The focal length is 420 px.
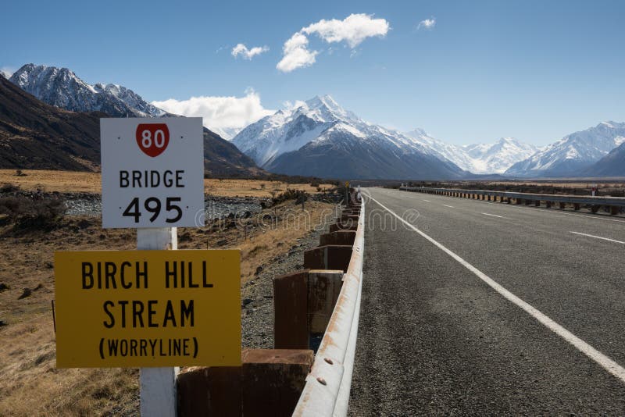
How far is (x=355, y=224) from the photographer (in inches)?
324

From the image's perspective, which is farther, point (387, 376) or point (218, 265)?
point (387, 376)

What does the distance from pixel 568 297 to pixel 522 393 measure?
2833mm

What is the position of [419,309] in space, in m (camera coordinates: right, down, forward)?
(1.21, 1.15, 4.79)

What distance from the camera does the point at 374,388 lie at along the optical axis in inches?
114

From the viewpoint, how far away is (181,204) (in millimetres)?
2355

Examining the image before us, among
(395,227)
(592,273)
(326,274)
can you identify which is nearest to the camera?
(326,274)

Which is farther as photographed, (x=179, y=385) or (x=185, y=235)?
(x=185, y=235)

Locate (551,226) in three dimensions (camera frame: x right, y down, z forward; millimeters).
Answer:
(7345, 541, 12992)

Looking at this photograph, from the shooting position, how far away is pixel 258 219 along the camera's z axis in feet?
82.1

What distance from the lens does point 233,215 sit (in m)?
28.5

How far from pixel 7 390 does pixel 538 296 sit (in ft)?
26.4

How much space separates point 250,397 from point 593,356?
282 centimetres

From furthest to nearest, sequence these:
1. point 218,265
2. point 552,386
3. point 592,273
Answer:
1. point 592,273
2. point 552,386
3. point 218,265

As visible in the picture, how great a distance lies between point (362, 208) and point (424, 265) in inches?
289

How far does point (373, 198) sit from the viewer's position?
120 ft

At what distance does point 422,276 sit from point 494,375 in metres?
3.44

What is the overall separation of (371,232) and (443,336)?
30.1 ft

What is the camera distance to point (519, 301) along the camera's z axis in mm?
4984

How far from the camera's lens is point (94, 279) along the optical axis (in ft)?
7.39

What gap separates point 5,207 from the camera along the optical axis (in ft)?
94.5

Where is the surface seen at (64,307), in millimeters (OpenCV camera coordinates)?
(-1302, 519, 2217)

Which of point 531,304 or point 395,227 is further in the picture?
point 395,227
